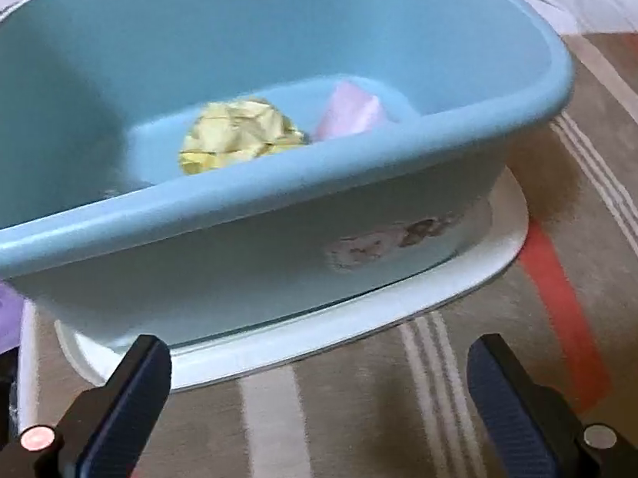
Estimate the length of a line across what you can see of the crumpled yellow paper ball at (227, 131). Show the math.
True size ≈ 7.0 cm
Edge pixels: (182, 144), (286, 116)
Size in pixels = √((286 − 182)² + (144 − 116)²) = 108 px
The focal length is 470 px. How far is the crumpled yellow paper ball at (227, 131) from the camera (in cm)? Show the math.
Depth = focal length × true size / size in pixels = 470 × 7.0 / 108 = 30.5 cm
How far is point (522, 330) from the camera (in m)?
0.273
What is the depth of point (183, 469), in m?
0.237
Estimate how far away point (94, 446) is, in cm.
7.1
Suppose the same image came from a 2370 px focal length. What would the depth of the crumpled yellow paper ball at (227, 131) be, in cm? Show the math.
Depth = focal length × true size / size in pixels = 2370 × 7.0 / 108 = 153.6 cm
